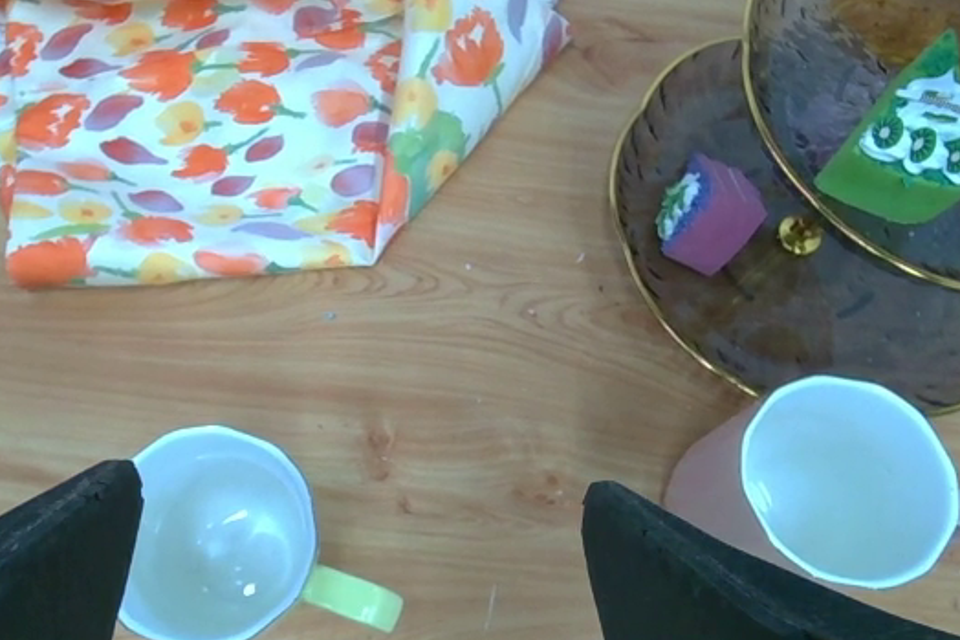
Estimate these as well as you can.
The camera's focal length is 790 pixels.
To keep away from the yellow-green mug, should the gripper head left or head right? Right
Say left or right: where is the green cake relative to the gripper in the picture? Right
If someone slid the green cake over to the yellow-green mug, would it travel up or down in the frame? Down
